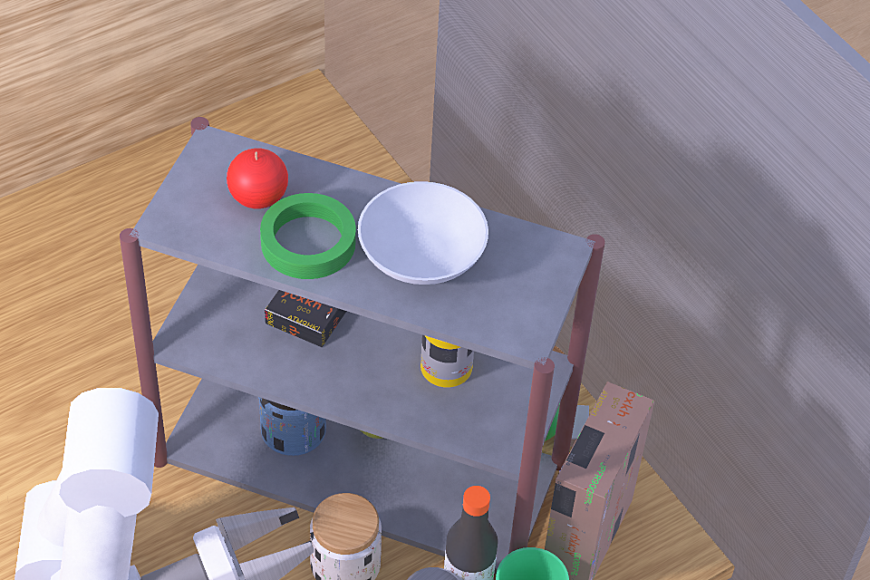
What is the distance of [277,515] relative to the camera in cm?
216.1

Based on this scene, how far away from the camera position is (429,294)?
1.987 m

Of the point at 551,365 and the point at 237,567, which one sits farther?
the point at 237,567

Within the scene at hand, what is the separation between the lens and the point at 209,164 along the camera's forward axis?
6.870 ft

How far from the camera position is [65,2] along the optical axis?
2448mm

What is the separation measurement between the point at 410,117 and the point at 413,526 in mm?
1598

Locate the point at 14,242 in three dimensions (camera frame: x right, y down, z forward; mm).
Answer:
(-589, -67, 2586)

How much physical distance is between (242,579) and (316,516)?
14.1 centimetres

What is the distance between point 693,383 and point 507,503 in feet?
1.594

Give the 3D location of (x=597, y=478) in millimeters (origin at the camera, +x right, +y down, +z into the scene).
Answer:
(186, 215, 2112)

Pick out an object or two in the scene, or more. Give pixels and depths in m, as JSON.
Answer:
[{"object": "bowl", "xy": [422, 232], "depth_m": 2.037}]

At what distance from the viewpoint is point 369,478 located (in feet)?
7.695

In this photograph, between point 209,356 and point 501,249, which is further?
point 209,356

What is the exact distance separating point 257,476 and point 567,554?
41.2 cm

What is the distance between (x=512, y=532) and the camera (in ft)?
7.161

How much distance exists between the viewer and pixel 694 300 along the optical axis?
8.519 ft

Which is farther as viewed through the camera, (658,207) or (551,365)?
(658,207)

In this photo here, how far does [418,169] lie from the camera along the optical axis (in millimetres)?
3674
